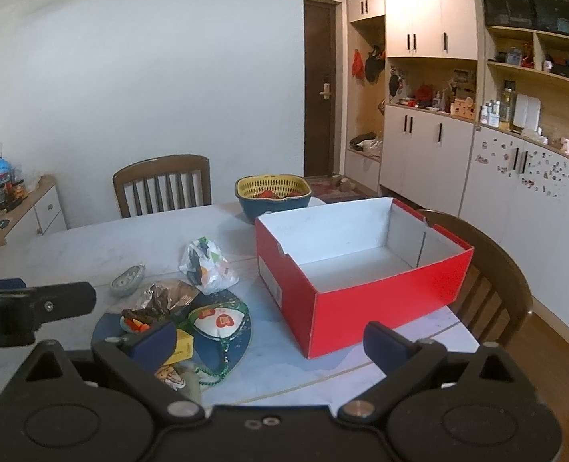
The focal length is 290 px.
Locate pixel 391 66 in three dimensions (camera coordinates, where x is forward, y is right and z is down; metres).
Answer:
(2.354, 1.007, -1.550)

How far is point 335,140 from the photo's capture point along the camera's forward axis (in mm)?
3320

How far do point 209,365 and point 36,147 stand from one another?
1419 mm

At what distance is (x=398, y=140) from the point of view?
2.46m

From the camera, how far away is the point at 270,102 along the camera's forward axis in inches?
55.44

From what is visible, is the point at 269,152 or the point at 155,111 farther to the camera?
the point at 269,152

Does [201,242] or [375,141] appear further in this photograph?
[375,141]

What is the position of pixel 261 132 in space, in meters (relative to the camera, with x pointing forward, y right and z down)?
(1.457, -0.115, -0.504)

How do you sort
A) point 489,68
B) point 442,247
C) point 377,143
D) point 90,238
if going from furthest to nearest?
point 377,143 > point 489,68 > point 90,238 > point 442,247

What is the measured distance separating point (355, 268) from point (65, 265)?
61.7 cm

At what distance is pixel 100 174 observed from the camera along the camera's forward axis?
1221mm

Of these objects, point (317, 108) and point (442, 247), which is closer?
point (442, 247)

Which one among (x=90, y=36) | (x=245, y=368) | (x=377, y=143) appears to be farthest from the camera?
(x=377, y=143)

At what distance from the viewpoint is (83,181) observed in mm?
1198

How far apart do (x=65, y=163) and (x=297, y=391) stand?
1.44 meters

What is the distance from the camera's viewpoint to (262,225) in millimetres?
449

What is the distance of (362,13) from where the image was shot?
238.4 centimetres

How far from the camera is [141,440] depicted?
0.133ft

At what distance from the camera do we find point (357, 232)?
1.858 ft

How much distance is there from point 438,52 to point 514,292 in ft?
6.95

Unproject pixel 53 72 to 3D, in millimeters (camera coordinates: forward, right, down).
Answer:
(916, -1048, -768)

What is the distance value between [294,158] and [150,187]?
76.5 cm

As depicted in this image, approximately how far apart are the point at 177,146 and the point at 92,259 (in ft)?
2.98
